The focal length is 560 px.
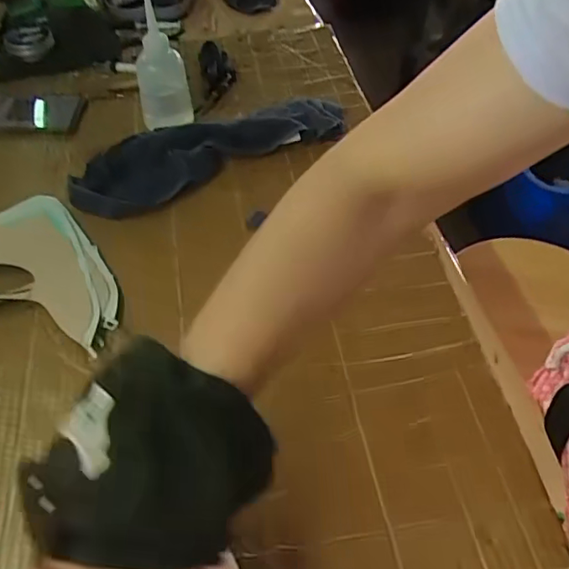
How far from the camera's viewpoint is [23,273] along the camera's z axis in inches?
22.42

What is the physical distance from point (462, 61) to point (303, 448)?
0.33 metres

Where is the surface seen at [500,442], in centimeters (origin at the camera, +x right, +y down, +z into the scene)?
(18.5, 13.6, 47.9)

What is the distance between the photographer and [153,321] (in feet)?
1.77

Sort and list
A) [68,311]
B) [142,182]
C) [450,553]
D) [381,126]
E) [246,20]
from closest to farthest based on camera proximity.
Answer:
[381,126], [450,553], [68,311], [142,182], [246,20]

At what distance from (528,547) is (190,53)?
76.8 cm

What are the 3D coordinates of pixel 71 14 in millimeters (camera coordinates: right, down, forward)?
(-322, -409, 846)

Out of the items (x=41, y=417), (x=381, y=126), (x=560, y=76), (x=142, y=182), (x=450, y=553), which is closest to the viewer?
(x=560, y=76)

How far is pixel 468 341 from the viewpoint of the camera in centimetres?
53.5

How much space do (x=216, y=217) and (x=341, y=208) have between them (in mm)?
318

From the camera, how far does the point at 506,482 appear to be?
45.6 centimetres

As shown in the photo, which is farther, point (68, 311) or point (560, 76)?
point (68, 311)

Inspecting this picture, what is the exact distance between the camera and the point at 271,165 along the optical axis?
0.68 metres

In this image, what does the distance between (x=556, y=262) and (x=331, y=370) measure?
18.46 inches

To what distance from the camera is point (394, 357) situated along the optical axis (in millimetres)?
526

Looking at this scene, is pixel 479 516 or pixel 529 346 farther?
pixel 529 346

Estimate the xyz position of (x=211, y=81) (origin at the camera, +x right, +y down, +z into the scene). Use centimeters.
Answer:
(-10.4, -29.2, 80.3)

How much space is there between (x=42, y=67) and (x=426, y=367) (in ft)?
2.39

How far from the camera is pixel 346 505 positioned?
447mm

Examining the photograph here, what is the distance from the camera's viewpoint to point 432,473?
1.514 ft

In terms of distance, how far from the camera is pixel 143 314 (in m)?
0.55

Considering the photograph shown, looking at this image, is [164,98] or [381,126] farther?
[164,98]

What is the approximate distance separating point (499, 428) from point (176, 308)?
31.9cm
